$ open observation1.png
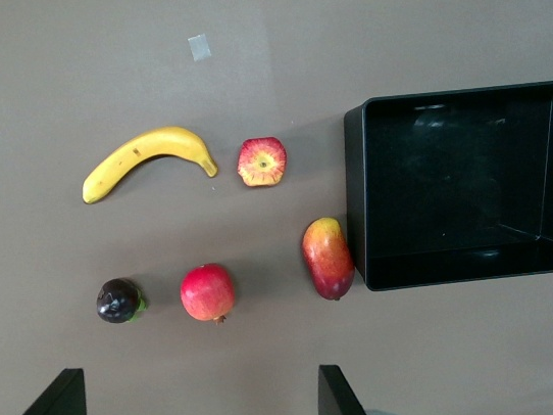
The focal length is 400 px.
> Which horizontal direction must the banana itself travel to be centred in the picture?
right
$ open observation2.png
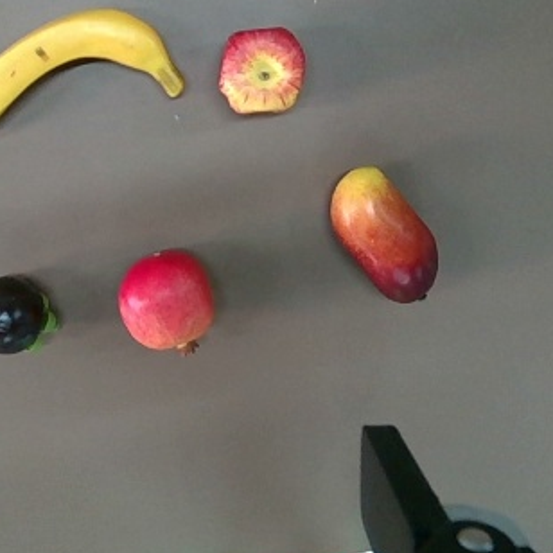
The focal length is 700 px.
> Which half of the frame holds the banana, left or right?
left
